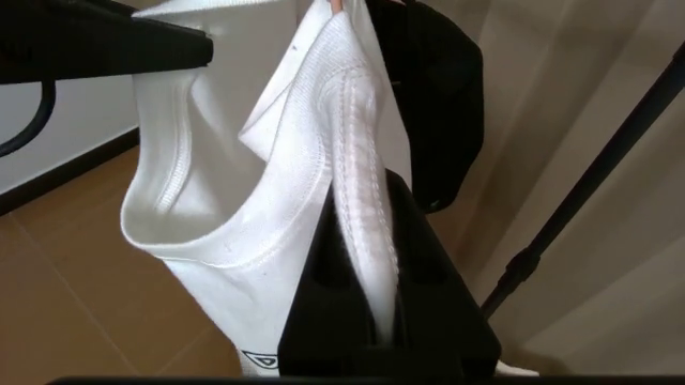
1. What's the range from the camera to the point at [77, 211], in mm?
About 1440 millimetres.
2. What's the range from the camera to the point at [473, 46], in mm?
About 508 millimetres.
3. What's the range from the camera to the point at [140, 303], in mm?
About 1197 millimetres.
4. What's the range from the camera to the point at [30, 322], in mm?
About 1109 millimetres.
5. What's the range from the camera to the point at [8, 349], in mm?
About 1046 millimetres.
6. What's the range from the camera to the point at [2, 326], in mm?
About 1092 millimetres.
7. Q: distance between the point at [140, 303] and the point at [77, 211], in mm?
About 574 millimetres.
